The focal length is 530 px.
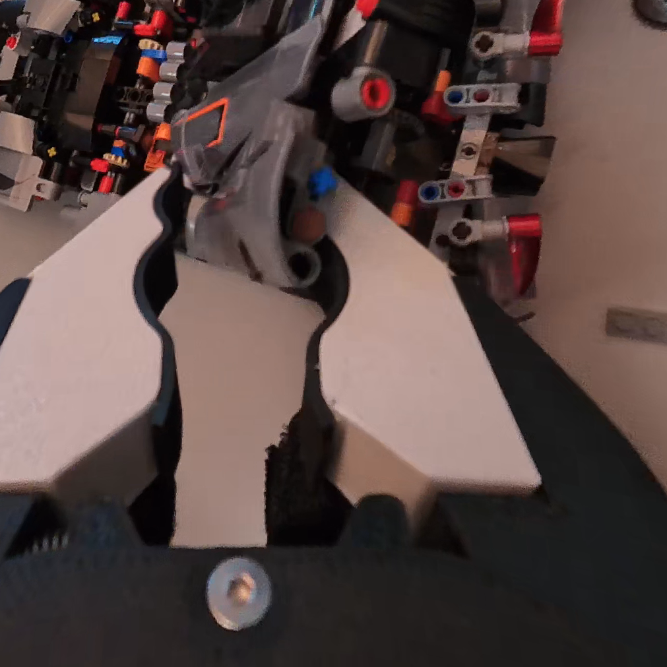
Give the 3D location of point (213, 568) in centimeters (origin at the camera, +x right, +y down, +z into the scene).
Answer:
(-1.2, 2.2, 5.6)

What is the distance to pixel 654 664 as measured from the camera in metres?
0.06

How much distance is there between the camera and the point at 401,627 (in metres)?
0.06

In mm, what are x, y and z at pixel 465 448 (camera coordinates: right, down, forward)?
(15, 13, 74)

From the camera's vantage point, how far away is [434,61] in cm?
11.3

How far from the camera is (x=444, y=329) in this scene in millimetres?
88

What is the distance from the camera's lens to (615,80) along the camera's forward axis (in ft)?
0.66

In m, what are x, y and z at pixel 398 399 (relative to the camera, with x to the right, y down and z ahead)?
(0.008, 0.008, 0.077)

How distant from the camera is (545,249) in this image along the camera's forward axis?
208 mm

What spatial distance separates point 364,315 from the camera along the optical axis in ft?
0.29

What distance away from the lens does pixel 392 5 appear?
9.8 centimetres

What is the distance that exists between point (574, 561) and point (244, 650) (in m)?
0.04

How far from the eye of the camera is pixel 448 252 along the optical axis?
17.3 cm

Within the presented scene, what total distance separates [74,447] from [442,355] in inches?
2.06
